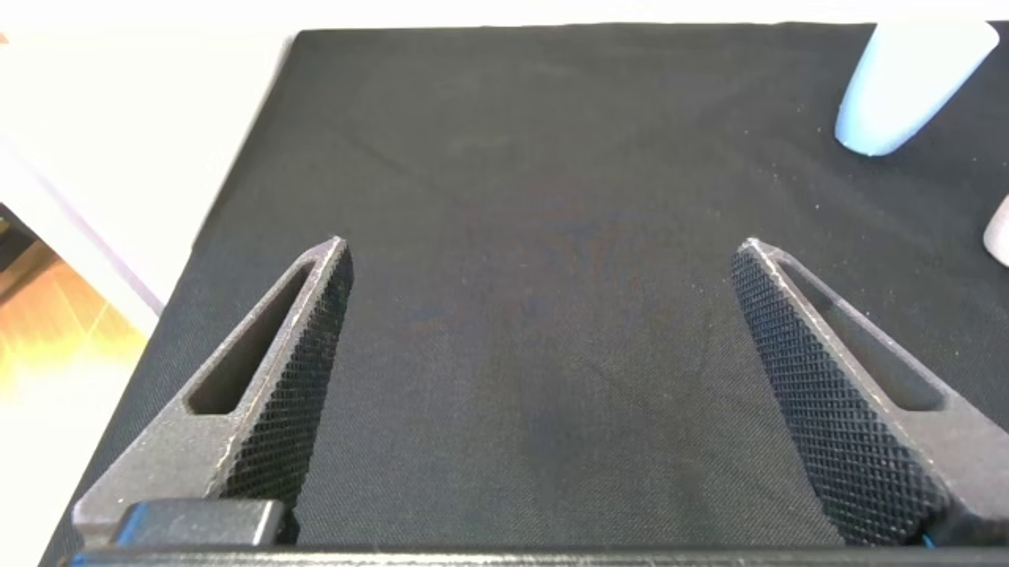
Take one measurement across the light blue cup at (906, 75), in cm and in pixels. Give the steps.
True span: about 7.6 cm
Opposite edges: (868, 42), (942, 107)
Span in pixels = sqrt((942 - 868)^2 + (107 - 42)^2) = 98 px
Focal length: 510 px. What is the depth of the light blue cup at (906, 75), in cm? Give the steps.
Depth = focal length * true span / span in pixels = 510 * 7.6 / 98 = 39.6 cm
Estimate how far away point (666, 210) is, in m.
0.42
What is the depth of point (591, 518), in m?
0.29
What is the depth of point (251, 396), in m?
0.08
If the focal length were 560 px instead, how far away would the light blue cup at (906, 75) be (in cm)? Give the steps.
Depth = focal length * true span / span in pixels = 560 * 7.6 / 98 = 43.4 cm
